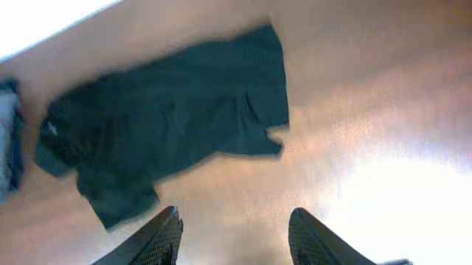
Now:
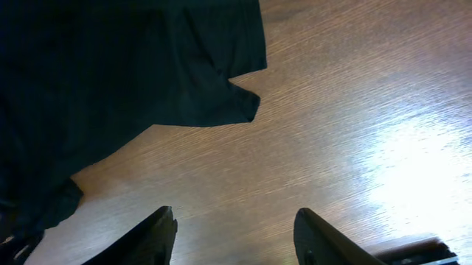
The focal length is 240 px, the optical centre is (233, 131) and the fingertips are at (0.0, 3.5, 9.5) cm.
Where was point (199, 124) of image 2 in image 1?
[246, 152]
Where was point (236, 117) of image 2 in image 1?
[268, 151]
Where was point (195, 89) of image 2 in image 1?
[245, 132]
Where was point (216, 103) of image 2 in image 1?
[257, 142]
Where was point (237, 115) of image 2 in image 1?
[269, 150]
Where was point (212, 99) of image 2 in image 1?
[255, 139]
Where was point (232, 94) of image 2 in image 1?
[267, 136]
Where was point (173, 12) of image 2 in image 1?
[239, 94]
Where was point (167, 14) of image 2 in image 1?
[236, 94]
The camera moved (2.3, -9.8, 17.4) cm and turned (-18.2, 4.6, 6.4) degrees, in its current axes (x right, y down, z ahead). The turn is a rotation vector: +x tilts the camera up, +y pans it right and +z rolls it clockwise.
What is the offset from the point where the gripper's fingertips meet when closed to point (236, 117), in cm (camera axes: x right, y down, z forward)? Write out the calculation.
Match in image 1: (268, 151)
Lens distortion: small
With the camera's turn undone = (268, 151) rotated by (18.2, -4.6, -6.4) degrees = (247, 71)
Shift in y = 71 − 117 = -46 px
Pixels from centre = 71 − 131 = -60 px
Depth = (focal length × move down − pixels from centre × move ahead) / shift = (240 × (-9.8) − (-60) × 17.4) / (-46) = (-2352 − (-1044)) / (-46) = -1308 / (-46) = 28.4 cm
Right of the camera = (x − centre x) × depth / focal length = (236 − 233) × 28.4 / 240 = 0.4 cm
Down from the camera = (y − centre y) × depth / focal length = (117 − 131) × 28.4 / 240 = -1.7 cm
Offset = (right, down, depth) − fingertips = (0.4, -1.7, 28.4) − (0.0, 3.5, 9.5) = (0.4, -5.2, 18.9) cm
Is that point where the fingertips would close? no
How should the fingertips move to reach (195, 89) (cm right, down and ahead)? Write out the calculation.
Match in image 1: (245, 132)
Lens distortion: small
With the camera's turn undone = (245, 132) rotated by (18.2, -4.6, -6.4) degrees = (221, 53)
Shift in y = 53 − 89 = -36 px
Pixels from centre = 53 − 131 = -78 px
Depth = (focal length × move down − pixels from centre × move ahead) / shift = (240 × (-9.8) − (-78) × 17.4) / (-36) = (-2352 − (-1357.2)) / (-36) = -994.8 / (-36) = 27.6 cm
Right of the camera ≈ -4.5 cm
Down from the camera ≈ -4.9 cm
Offset = (right, down, depth) − fingertips = (-4.5, -4.9, 27.6) − (0.0, 3.5, 9.5) = (-4.5, -8.4, 18.1) cm
Is that point where the fingertips would close? no
